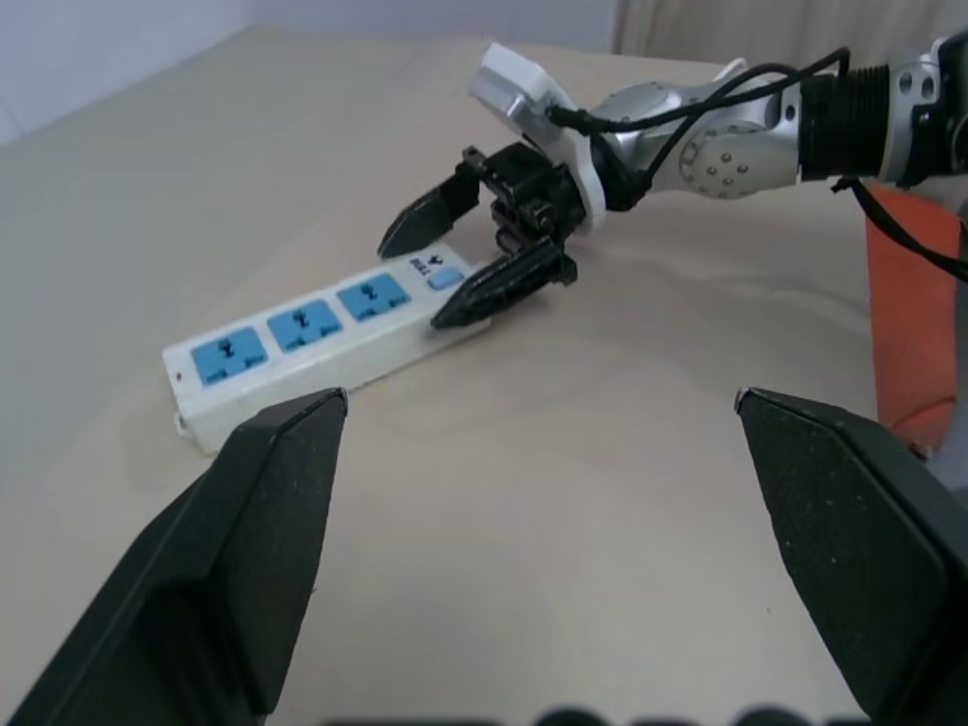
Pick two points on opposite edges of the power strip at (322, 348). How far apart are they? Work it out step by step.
Physical size ~ 14.8 cm
Opposite edges: (177, 404), (441, 303)
Apparent size = sqrt((441 - 177)**2 + (404 - 303)**2) = 283 px
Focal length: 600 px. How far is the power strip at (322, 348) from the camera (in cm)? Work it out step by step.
Depth = focal length * physical size / apparent size = 600 * 14.8 / 283 = 31.4 cm
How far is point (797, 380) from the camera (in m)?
0.326
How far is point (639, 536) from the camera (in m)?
0.265
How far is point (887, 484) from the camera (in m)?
0.067
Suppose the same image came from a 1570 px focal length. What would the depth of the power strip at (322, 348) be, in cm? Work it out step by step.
Depth = focal length * physical size / apparent size = 1570 * 14.8 / 283 = 82.1 cm
